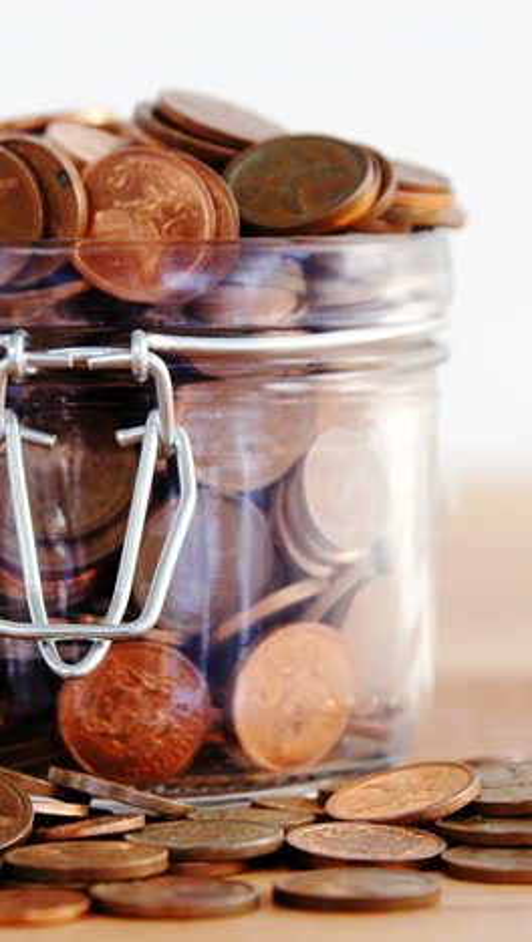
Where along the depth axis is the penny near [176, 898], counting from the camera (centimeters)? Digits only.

31

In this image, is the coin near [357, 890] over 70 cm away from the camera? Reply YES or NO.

NO

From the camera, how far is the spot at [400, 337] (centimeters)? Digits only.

36

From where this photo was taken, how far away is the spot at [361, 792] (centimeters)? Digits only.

35

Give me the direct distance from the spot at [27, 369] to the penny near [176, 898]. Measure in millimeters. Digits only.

75

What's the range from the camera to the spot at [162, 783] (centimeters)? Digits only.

35

